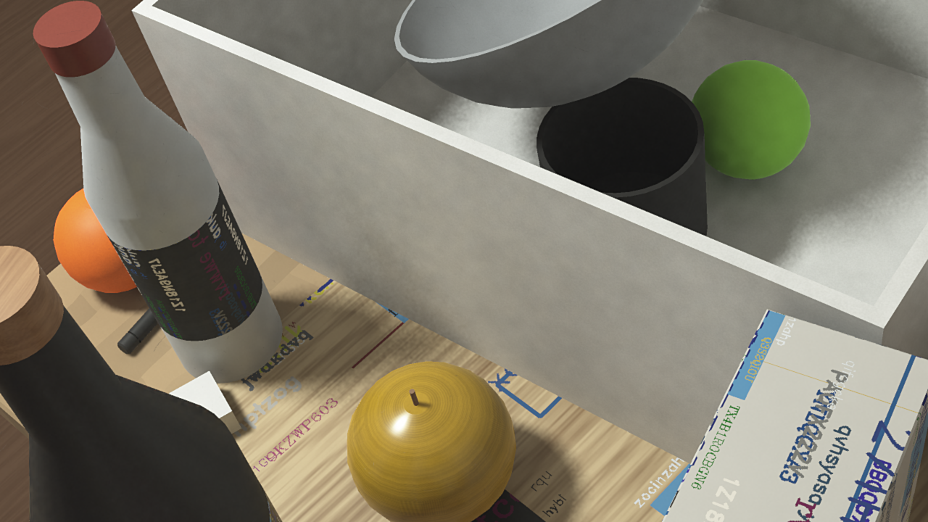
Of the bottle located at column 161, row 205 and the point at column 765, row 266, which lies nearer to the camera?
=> The point at column 765, row 266.
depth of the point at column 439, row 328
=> Roughly 70.0 centimeters.
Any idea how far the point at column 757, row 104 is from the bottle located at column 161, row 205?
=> Roughly 31.3 centimeters.
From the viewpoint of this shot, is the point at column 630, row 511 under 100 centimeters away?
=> Yes.
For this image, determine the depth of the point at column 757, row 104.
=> Roughly 68.6 centimeters.
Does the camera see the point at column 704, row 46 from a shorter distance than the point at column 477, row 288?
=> No.
